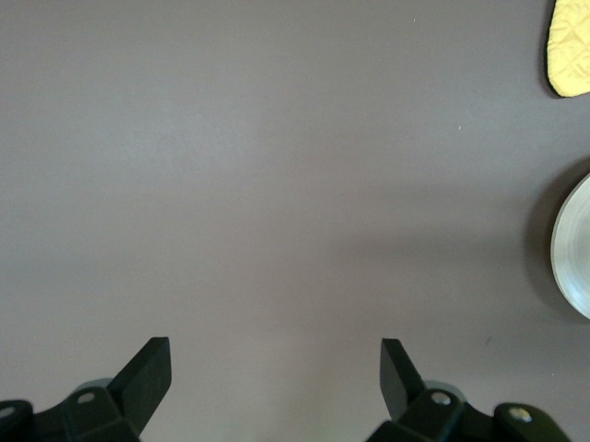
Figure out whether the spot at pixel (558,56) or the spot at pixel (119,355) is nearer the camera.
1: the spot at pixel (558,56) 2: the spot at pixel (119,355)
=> 1: the spot at pixel (558,56)
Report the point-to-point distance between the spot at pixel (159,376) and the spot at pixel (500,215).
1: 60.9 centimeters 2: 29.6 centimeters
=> 1: 60.9 centimeters
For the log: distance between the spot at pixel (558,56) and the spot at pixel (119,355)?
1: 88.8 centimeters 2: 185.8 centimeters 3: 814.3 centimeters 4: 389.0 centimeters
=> 1: 88.8 centimeters
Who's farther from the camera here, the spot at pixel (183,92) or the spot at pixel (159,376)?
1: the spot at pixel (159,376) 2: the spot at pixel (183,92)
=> 2: the spot at pixel (183,92)
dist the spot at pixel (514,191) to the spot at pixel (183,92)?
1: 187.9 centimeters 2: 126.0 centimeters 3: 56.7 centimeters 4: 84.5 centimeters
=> 3: 56.7 centimeters
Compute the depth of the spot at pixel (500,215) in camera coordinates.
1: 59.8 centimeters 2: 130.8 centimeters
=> 1: 59.8 centimeters
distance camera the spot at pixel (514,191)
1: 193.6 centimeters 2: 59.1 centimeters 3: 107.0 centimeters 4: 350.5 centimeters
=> 2: 59.1 centimeters
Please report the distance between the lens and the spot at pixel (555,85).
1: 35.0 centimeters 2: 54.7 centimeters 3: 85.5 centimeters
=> 2: 54.7 centimeters
